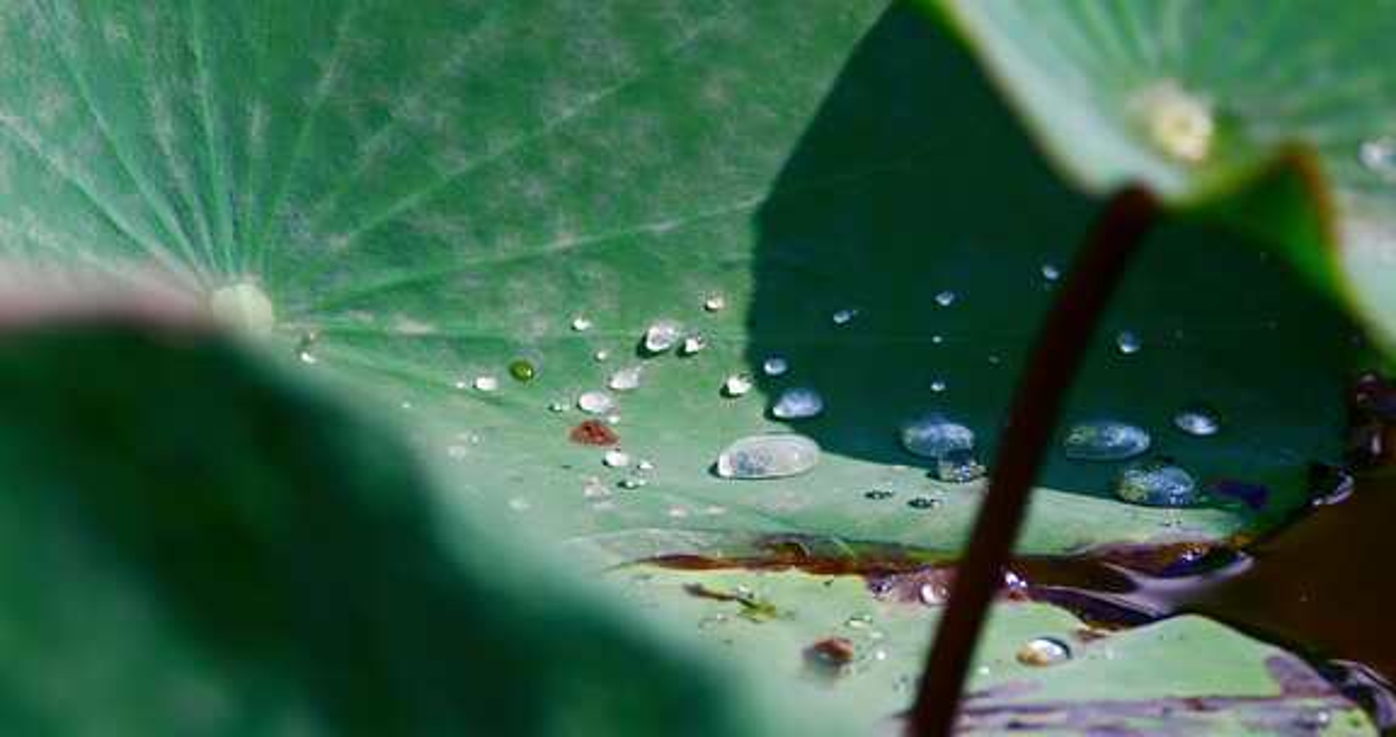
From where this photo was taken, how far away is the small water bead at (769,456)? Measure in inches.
19.6 inches
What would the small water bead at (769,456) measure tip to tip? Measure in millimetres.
17 millimetres
